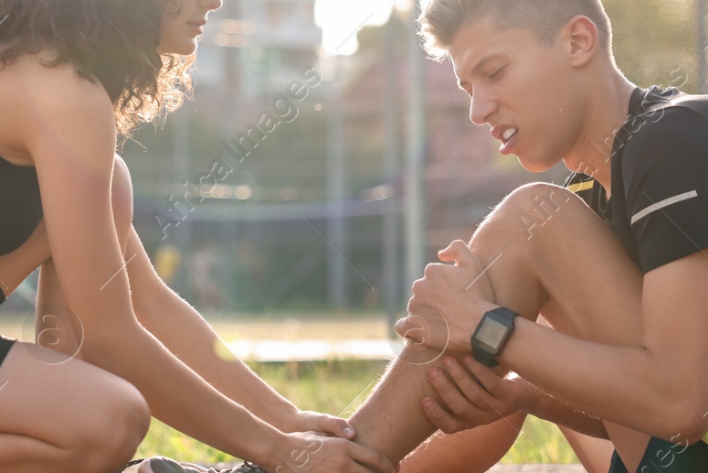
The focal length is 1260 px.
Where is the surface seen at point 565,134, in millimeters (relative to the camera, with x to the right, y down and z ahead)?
(383, -188, 2334)

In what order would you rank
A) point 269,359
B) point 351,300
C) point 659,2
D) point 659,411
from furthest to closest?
point 351,300, point 659,2, point 269,359, point 659,411

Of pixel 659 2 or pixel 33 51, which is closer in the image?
pixel 33 51

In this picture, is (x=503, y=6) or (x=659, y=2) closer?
(x=503, y=6)

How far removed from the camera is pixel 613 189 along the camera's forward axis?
7.22 feet

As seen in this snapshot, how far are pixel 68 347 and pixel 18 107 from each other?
0.50m

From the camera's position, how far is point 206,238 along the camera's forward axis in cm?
1572

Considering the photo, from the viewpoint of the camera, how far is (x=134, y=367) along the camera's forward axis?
217 centimetres

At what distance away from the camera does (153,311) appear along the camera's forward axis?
2557 millimetres

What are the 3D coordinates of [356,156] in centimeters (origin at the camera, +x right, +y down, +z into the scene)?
(4, -136, 2153)

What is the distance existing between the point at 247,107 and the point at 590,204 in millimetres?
22862

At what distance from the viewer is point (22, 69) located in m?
2.01

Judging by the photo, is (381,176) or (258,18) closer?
(381,176)

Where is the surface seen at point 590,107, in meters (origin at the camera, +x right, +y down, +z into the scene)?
(0.43, -0.24, 2.33)

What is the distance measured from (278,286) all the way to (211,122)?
8.56m

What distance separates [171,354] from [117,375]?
0.33 ft

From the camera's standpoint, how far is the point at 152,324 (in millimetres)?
2561

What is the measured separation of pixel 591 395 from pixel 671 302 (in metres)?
0.21

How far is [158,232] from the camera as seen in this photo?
13.9 metres

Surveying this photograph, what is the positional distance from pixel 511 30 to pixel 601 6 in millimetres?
210

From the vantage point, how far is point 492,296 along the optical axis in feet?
7.24

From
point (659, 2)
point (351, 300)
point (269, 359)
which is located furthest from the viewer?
point (351, 300)

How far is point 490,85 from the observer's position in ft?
7.83
